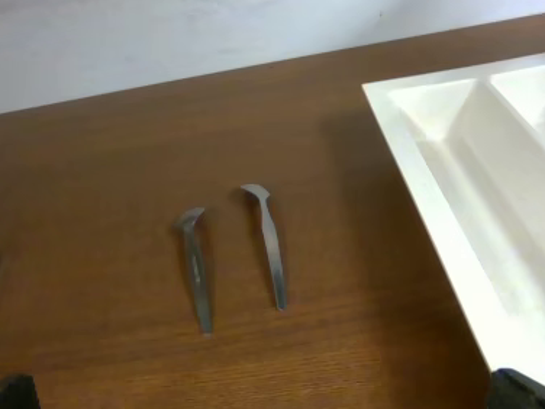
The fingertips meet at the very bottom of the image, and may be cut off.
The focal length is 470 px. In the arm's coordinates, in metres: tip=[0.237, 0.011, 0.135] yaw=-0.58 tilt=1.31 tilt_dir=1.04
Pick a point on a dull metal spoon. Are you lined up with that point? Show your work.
Dull metal spoon: at (271, 244)
Where the gripper would land if it went straight down: below the image
Error right in the image ≈ -0.019 m
Error up in the image ≈ 0.198 m
Image right, in the arm's axes = (cos(yaw), sin(yaw)) = (cos(-0.58), sin(-0.58)) = (0.836, -0.548)
Image up, in the arm's axes = (-sin(yaw), cos(yaw)) = (0.548, 0.836)
Move = error right * image right + error up * image up = -0.019 * (0.836, -0.548) + 0.198 * (0.548, 0.836) = (0.093, 0.176) m
Goal = tip + move = (0.237, 0.011) + (0.093, 0.176) = (0.330, 0.187) m
Length of the move = sqrt(0.093^2 + 0.176^2) = 0.199 m
Lined up (within 0.02 m)? 0.199 >= 0.02, so no
